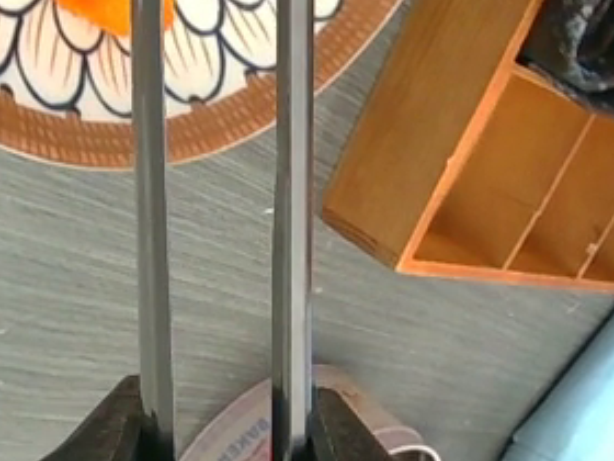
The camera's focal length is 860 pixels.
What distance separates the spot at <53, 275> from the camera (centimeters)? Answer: 29.0
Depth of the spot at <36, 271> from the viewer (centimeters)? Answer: 28.4
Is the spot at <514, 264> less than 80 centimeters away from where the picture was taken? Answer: Yes
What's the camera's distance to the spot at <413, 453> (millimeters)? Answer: 422
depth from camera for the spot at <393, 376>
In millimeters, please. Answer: 494
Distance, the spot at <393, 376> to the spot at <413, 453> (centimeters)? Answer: 7.7
